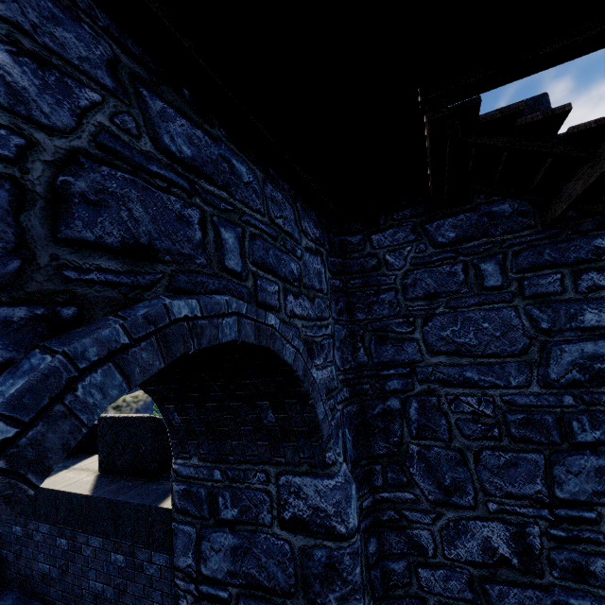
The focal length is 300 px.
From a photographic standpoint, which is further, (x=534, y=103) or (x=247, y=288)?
(x=534, y=103)

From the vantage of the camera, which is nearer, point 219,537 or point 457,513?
point 219,537

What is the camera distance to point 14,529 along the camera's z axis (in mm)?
5285

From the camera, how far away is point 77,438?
1.08 m

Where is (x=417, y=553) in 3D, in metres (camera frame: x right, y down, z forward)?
(1.55, 3.39, 4.09)

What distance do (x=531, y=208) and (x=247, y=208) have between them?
3.65m

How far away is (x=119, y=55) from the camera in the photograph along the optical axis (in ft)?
5.27

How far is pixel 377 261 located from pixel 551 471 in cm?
334

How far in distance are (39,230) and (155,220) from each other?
1.87 feet

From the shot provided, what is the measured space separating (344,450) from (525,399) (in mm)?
2319

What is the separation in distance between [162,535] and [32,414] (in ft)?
13.3

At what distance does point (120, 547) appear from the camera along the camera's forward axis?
420cm

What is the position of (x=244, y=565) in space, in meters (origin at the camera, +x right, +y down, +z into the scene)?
(-0.64, 2.91, 3.34)

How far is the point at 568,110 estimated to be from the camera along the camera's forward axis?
242 cm

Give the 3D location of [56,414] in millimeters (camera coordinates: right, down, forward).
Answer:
(-837, 381, 1028)

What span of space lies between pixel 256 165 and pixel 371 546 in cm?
494

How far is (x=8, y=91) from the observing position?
1.13m

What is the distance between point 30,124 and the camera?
1177mm

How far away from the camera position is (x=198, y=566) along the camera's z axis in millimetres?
3592

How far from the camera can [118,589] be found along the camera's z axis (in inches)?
163

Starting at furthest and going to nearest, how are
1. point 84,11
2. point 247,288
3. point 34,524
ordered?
point 34,524, point 247,288, point 84,11

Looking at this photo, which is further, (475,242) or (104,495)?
(104,495)

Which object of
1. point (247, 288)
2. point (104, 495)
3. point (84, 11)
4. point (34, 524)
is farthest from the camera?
point (34, 524)
